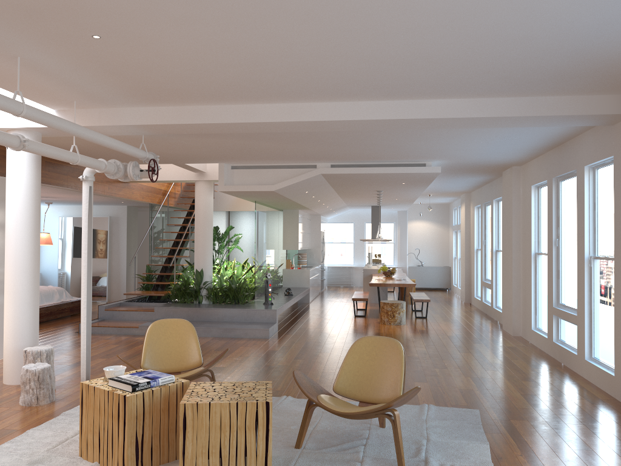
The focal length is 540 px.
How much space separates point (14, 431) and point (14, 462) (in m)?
0.67

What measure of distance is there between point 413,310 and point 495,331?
2771 mm

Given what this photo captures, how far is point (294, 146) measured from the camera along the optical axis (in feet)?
22.7

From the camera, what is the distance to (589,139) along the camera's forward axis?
228 inches

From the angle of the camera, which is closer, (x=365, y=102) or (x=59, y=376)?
(x=365, y=102)

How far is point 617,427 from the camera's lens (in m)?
4.33

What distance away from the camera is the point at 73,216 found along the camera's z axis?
13.3 m

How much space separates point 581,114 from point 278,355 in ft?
14.7

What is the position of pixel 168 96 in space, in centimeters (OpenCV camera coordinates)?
(-130, -124, 491)

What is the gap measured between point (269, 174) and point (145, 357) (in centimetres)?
426

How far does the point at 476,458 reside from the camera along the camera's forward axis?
3.68 m

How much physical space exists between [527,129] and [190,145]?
13.2 feet

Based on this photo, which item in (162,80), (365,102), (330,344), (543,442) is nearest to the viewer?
(543,442)

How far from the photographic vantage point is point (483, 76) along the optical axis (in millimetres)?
4251

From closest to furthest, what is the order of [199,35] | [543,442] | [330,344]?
[199,35], [543,442], [330,344]

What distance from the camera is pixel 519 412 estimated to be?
185 inches

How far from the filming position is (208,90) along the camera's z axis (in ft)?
15.4

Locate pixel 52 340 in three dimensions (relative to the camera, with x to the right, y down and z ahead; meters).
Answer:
(-3.81, 1.59, 7.95)

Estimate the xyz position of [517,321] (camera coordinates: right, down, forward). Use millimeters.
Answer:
(3296, 1414, 8560)

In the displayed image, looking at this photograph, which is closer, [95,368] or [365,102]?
[365,102]

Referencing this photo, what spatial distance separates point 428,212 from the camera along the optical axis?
56.6ft

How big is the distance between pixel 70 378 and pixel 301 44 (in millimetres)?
4354

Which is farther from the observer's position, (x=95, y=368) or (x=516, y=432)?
(x=95, y=368)
